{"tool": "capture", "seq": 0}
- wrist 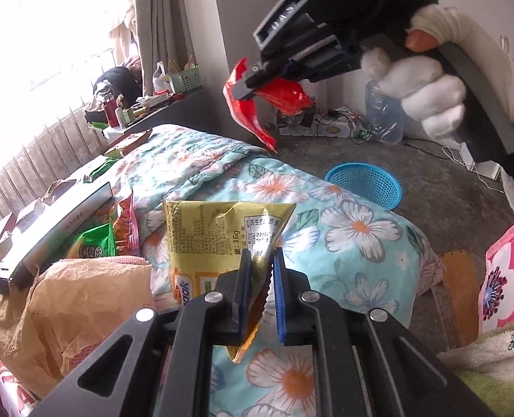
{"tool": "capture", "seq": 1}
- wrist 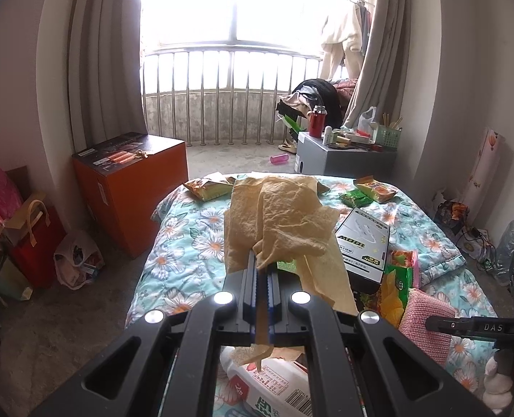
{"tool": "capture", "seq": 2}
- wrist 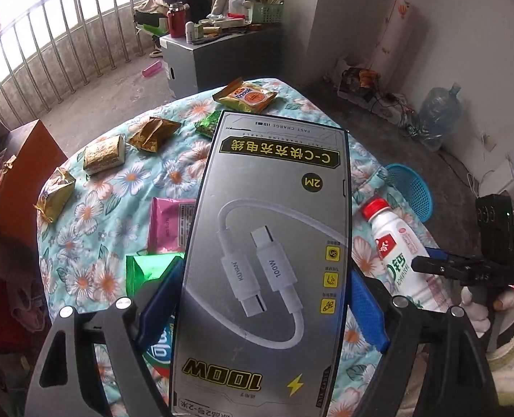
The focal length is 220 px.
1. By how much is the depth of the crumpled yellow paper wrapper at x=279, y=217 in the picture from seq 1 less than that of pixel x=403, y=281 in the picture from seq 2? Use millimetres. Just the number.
103
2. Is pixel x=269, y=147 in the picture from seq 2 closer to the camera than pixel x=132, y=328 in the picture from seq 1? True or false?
false
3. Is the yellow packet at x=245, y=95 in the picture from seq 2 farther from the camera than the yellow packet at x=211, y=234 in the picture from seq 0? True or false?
true
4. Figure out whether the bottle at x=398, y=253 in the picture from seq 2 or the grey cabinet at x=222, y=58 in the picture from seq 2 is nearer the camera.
bottle
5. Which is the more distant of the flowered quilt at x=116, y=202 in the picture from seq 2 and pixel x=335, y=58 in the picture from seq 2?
pixel x=335, y=58 in the picture from seq 2
